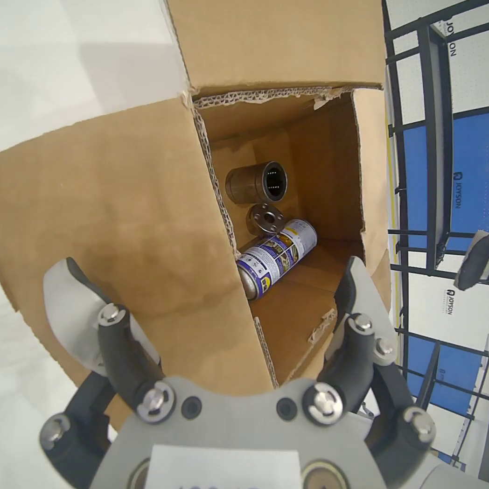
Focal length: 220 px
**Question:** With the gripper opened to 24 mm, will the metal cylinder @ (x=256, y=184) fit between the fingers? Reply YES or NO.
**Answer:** NO.

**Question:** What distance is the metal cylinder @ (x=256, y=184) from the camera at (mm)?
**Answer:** 272 mm.

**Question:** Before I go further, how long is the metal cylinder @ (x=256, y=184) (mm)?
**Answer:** 84 mm.

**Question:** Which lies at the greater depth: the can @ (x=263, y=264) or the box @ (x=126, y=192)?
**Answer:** The can.

